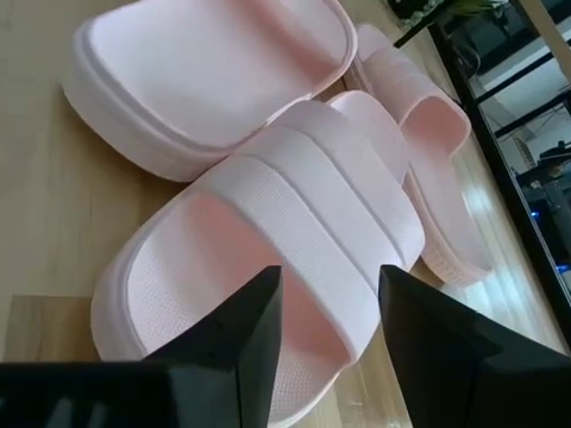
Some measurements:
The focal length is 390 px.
* **sensor-to-surface at (188, 82) distance:** 17.4 centimetres.
* **farther of the surface at (554, 186) and the surface at (228, 167):** The surface at (554, 186).
* **d(the surface at (228, 167), the surface at (155, 197)):** 4.4 centimetres.
* **the surface at (104, 322) camera distance:** 11.4 centimetres.
* **the surface at (155, 197) z distance from camera:** 16.5 centimetres.
* **the surface at (104, 322)–the surface at (259, 137) distance:** 8.7 centimetres.
* **depth at the surface at (259, 137):** 15.6 centimetres.
* **the surface at (71, 31) z-depth:** 17.5 centimetres.
